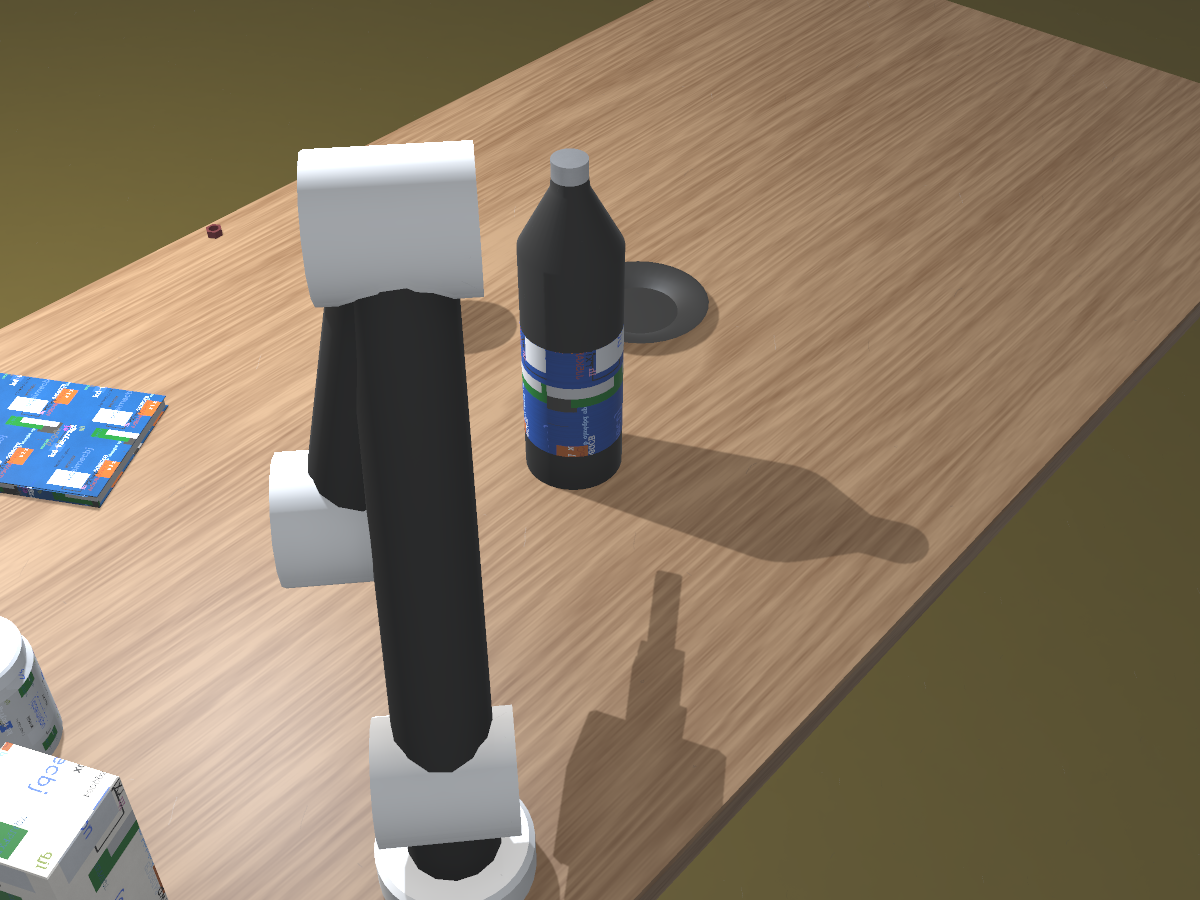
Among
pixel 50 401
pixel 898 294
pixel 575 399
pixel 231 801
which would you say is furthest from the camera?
pixel 898 294

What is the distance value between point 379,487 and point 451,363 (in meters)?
0.083

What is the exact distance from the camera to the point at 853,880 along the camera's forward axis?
182.9 centimetres

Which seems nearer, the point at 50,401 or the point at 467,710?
the point at 467,710

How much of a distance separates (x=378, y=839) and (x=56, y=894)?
0.189 m

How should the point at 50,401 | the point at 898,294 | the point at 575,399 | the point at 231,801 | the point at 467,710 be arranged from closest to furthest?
the point at 467,710
the point at 231,801
the point at 575,399
the point at 50,401
the point at 898,294

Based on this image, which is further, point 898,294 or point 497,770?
point 898,294

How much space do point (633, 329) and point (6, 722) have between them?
0.703m

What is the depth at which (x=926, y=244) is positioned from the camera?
153.0cm

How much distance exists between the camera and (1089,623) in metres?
2.160

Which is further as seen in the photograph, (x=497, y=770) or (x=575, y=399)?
(x=575, y=399)

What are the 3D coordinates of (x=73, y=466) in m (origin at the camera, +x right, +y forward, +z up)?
(-0.473, 1.240, -0.015)

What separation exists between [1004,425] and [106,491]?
827 millimetres

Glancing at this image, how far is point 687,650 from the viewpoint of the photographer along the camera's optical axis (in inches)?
43.36

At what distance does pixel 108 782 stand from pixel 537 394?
20.22 inches

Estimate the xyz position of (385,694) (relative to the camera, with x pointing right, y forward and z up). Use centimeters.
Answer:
(-16.6, 106.8, -18.9)

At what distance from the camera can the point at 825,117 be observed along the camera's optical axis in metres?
1.741

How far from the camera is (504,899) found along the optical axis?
0.909 meters

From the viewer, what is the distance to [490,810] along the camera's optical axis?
0.850 m

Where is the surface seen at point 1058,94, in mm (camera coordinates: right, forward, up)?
(593, 1787, 460)

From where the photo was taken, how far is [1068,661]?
6.901ft

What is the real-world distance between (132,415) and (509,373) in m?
0.357

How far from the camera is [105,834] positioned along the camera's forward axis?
0.783 metres
